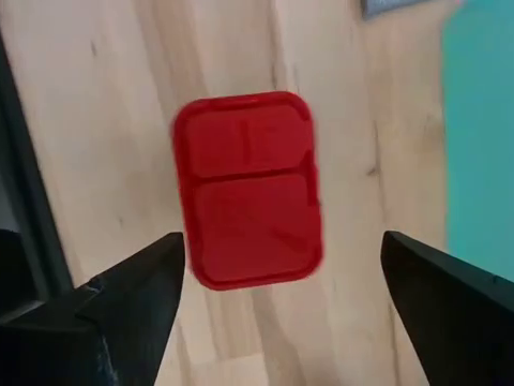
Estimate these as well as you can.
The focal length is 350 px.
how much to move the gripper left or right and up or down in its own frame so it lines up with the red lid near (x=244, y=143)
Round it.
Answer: 2 cm left, 3 cm up
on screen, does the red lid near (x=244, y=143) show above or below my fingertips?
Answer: above
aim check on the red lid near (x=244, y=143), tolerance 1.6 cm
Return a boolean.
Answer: false
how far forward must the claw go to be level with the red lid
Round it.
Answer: approximately 2 cm
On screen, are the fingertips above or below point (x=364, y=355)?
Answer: above
